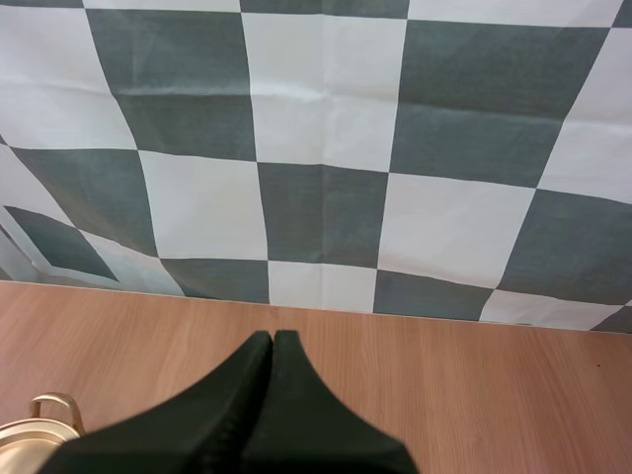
(1) 1000mm: is the point at [56, 200] farther than that from the camera? (yes/no)
Solution: No.
(2) depth check: the point at [106, 211] vs the point at [91, 269], which is farther
Solution: point at [91, 269]
(3) how much behind the point at [209, 158] is the point at [219, 289]
[mm] Leave out the unit.
Solution: 126
(4) Checking: how far is the point at [27, 108] from my camera right now? [mm] Leave out the unit.
Solution: 445
(5) Depth estimate for the point at [525, 423], please. [mm] Leave out the unit.
Solution: 464
(6) How far does the point at [219, 289] sit from the point at [209, 158]? [mm] Leave out the unit.
Solution: 216
